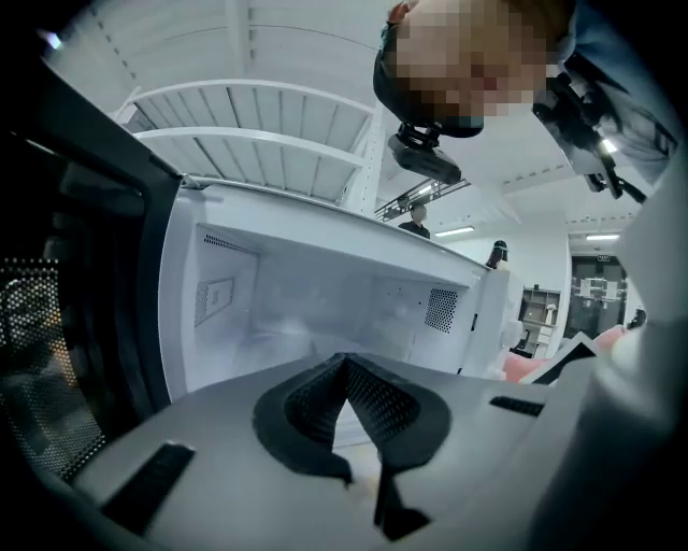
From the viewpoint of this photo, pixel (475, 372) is 16.6 cm away.
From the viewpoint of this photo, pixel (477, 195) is 247.9 cm away.
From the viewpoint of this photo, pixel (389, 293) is 33.3 cm away.
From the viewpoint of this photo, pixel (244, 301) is 30.1 cm away.
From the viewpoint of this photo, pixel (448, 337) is 18.1 cm away.
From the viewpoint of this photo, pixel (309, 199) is 10.4 cm away.
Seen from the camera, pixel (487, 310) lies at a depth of 17.1 cm.
